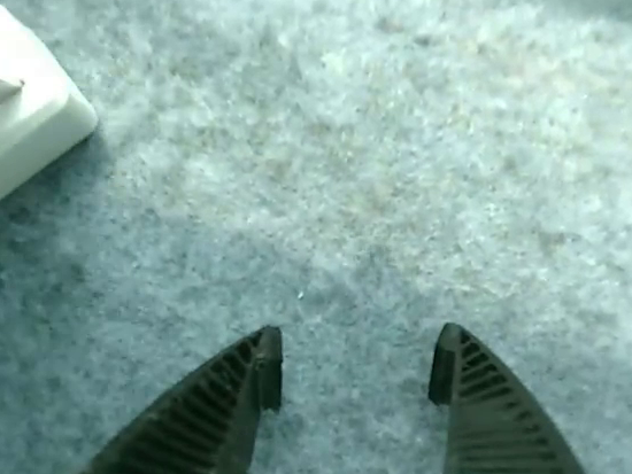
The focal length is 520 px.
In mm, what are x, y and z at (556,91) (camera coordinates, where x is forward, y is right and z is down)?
(131, 61, -37)

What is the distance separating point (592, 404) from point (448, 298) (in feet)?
0.141

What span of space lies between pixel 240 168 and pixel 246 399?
57 millimetres

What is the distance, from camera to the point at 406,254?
0.126 metres

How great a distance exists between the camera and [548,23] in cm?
13.3

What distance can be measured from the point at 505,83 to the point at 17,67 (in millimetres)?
112

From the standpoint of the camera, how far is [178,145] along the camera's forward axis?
12.8cm

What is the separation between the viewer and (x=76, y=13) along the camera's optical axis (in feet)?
0.428

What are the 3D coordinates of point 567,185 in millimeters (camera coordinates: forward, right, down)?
(128, 62, -13)

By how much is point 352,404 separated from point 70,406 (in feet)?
0.215

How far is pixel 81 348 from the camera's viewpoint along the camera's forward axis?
123 millimetres

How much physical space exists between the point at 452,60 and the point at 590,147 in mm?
41

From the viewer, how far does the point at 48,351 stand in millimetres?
122

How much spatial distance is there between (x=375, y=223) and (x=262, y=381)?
4.7 cm

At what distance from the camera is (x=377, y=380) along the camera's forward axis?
12.4 centimetres

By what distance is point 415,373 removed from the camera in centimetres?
12.4

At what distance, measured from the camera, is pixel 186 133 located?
0.420ft

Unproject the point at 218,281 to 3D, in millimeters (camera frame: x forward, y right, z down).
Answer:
(125, -23, 11)
